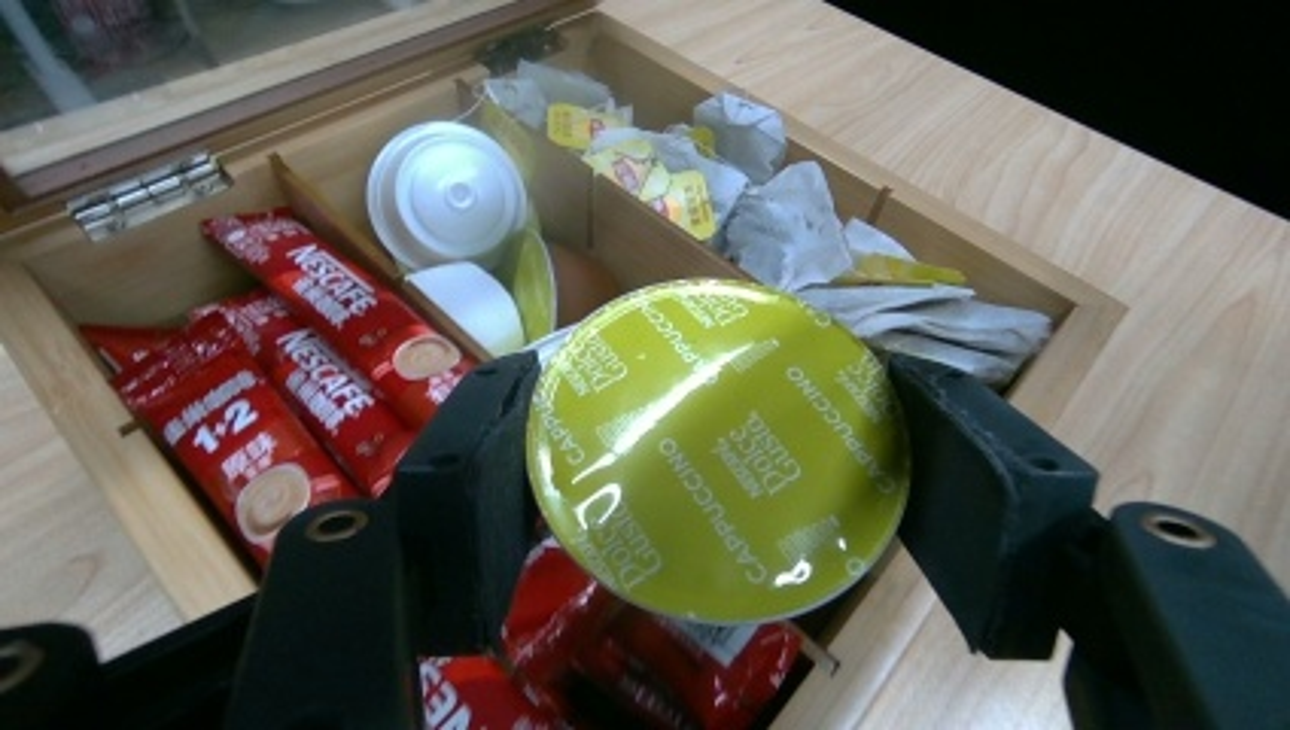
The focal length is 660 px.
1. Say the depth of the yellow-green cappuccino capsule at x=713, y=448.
Approximately 78 mm.
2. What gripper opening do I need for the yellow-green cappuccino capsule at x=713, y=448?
Approximately 47 mm.
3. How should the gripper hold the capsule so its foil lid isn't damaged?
Gently, by the rim.
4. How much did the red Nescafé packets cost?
Can't tell from the photo.
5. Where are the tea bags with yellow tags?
They are in a compartment of the wooden box, next to the compartment with the white capsules.
